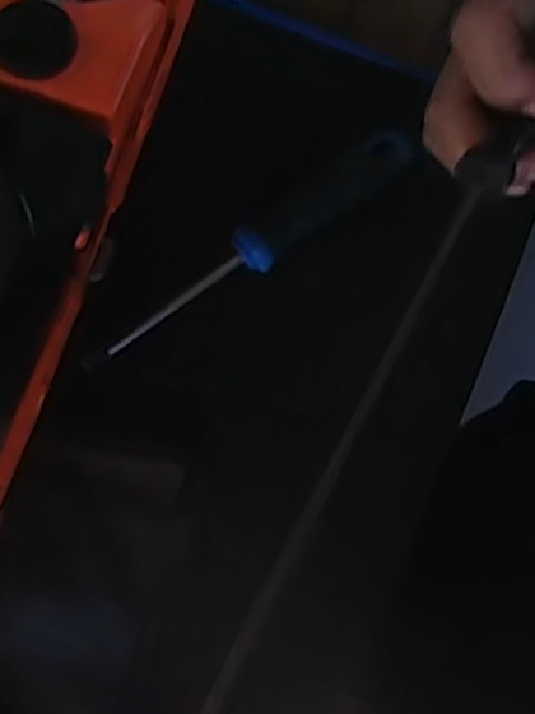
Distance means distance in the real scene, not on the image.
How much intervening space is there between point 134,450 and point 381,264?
0.516 ft

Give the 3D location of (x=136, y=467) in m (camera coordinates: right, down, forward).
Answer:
(-0.065, 0.052, 0.425)

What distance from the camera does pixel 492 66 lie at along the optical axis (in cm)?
26.7

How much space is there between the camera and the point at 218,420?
436 millimetres

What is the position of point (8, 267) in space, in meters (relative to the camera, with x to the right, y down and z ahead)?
(-0.097, -0.035, 0.311)

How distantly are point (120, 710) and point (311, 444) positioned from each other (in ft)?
0.49

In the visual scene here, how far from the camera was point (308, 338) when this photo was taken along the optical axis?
0.44 meters

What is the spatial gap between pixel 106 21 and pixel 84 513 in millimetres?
229

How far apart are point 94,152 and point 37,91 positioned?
0.108 ft

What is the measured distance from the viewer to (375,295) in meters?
0.44

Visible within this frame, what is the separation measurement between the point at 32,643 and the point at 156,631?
5.7 cm

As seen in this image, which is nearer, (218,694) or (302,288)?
(218,694)

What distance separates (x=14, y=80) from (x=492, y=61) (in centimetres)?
18.3

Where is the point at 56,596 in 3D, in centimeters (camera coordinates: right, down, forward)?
(-9.9, 10.9, 40.8)

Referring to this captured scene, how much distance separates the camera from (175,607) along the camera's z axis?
0.42m

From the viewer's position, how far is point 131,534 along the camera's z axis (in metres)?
0.42

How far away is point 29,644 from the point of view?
0.40m

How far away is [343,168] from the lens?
438 millimetres

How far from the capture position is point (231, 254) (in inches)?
17.39

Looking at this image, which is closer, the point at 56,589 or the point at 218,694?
the point at 218,694
